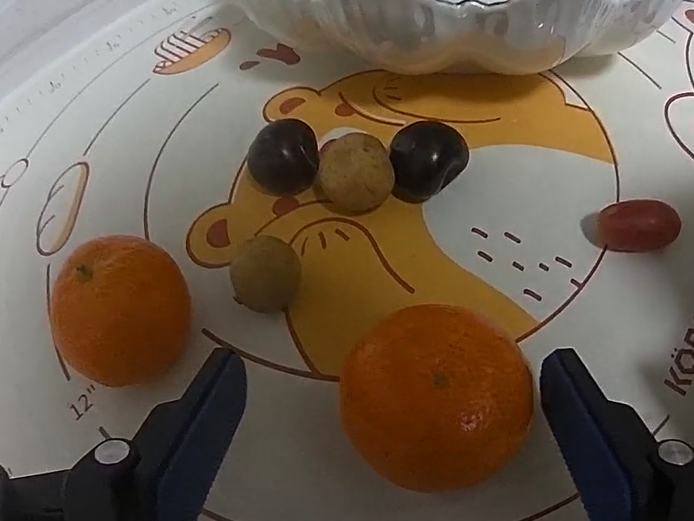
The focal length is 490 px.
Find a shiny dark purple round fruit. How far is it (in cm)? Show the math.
Location: (283, 157)
Endpoints: (282, 119), (282, 196)
Size in the image = 196 − 119 = 77 px
Physical size ≈ 2.8 cm
Depth = focal length × physical size ÷ size in the image = 490 × 2.8 ÷ 77 = 17.8 cm
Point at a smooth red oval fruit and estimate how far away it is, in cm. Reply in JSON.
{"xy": [638, 226], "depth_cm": 14.8}
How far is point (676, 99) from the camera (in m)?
0.207
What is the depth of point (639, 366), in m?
0.131
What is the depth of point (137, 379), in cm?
12.4
